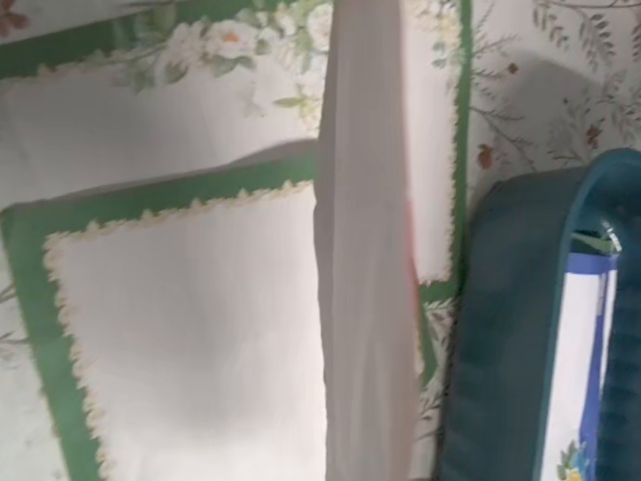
> Tell me the distance from the camera to the spot at pixel x=437, y=351.
28.3 centimeters
> How much farther away does the spot at pixel x=635, y=56 sit than the spot at pixel x=152, y=453?
15.1 centimeters
> Find the distance between the spot at pixel x=438, y=31 and the camera.
26.5 centimeters
